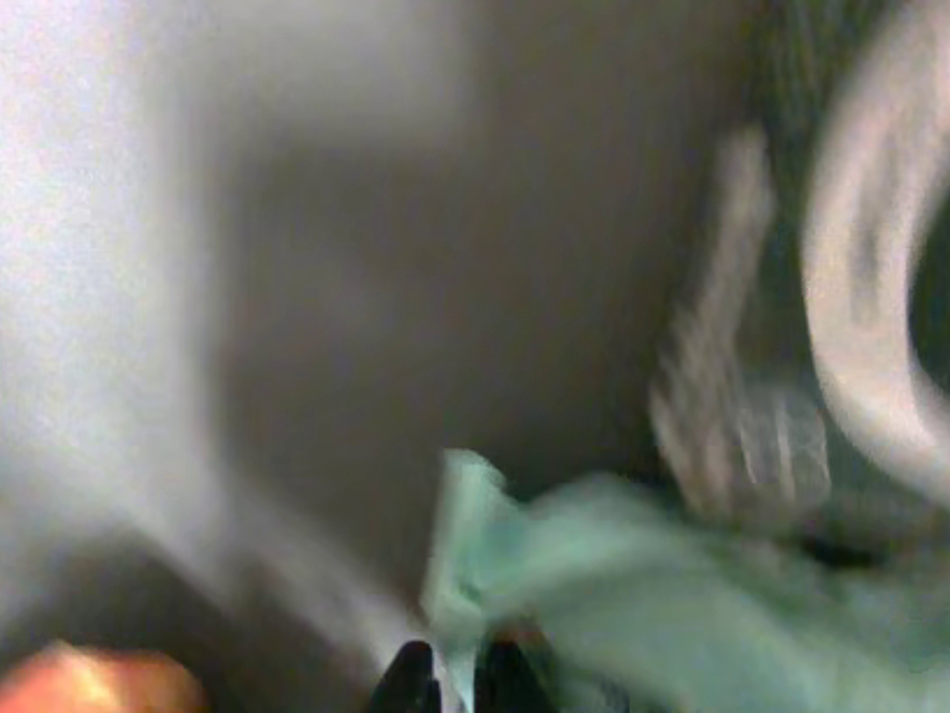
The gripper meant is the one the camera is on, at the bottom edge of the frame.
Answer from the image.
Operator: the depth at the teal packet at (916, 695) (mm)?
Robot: Looks like 81 millimeters.
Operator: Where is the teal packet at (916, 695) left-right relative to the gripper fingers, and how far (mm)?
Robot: Around 51 millimeters right.
